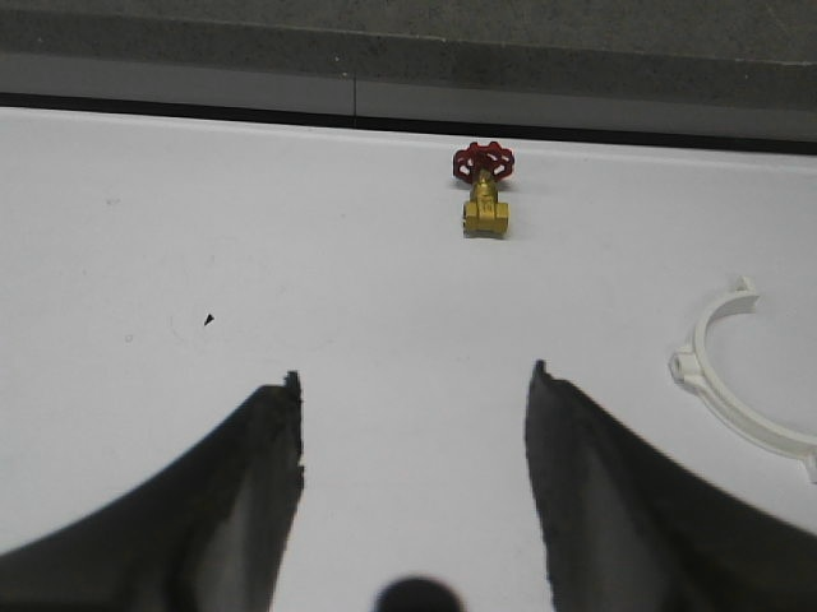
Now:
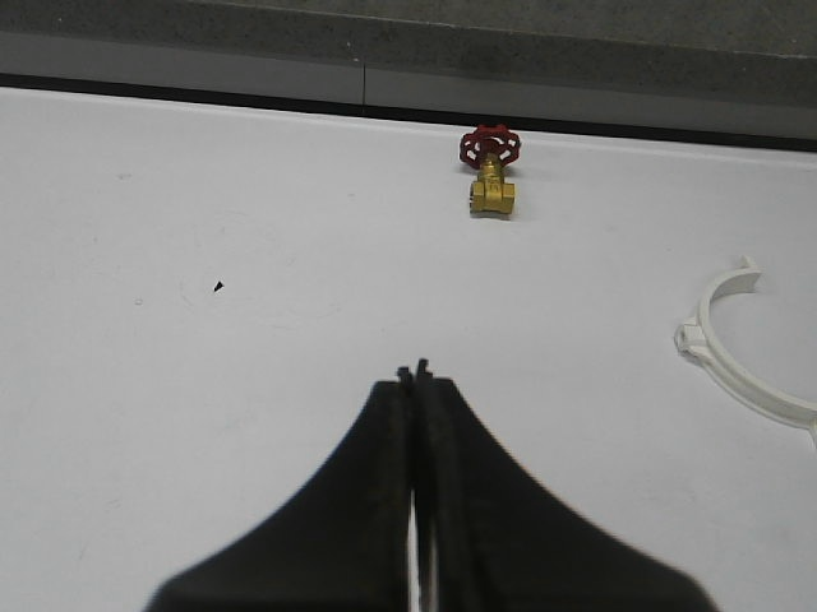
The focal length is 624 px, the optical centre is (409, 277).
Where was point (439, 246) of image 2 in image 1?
[432, 270]
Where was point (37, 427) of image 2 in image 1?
[30, 477]
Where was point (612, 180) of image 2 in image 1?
[608, 192]
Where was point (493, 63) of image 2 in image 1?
[486, 74]
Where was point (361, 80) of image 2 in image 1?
[352, 92]
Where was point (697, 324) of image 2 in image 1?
[692, 352]
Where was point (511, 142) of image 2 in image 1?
[504, 158]
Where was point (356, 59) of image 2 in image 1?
[345, 73]
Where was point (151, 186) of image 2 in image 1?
[139, 212]
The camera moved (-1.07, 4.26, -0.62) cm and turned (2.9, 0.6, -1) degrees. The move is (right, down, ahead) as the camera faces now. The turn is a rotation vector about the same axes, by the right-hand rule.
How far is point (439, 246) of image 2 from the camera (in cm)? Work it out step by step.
Same point in image 1: (432, 270)
Lens distortion: small
With the camera's turn undone = (432, 270) rotated by (-2.9, -0.6, 1) degrees = (425, 302)
Shift in y = 302 - 246 = 56 px
Pixels from centre = 302 - 277 = 25 px
Depth = (focal length * move down - pixels from centre * move ahead) / shift = (624 * 4.26 - 25 * (-0.62)) / 56 = (2658.24 - (-15.5)) / 56 = 2673.74 / 56 = 47.7 cm
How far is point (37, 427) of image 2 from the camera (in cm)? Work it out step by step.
Same point in image 1: (30, 477)
Lens distortion: small
With the camera's turn undone = (30, 477) rotated by (-2.9, -0.6, 1) degrees = (10, 507)
Shift in y = 507 - 427 = 80 px
Pixels from centre = 507 - 277 = 230 px
Depth = (focal length * move down - pixels from centre * move ahead) / shift = (624 * 4.26 - 230 * (-0.62)) / 80 = (2658.24 - (-142.6)) / 80 = 2800.84 / 80 = 35.0 cm
